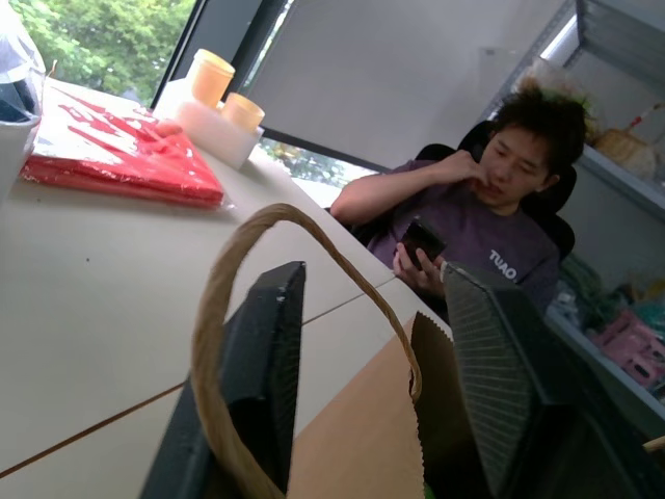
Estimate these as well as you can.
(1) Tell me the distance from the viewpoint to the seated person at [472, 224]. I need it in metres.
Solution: I'd say 0.991 m.
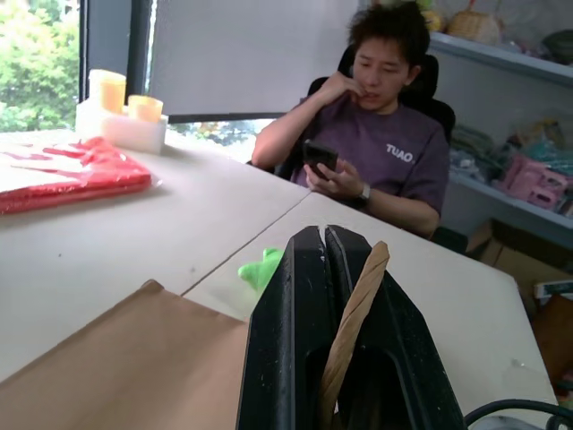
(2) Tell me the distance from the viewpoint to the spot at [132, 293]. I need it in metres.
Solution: I'd say 0.328 m.
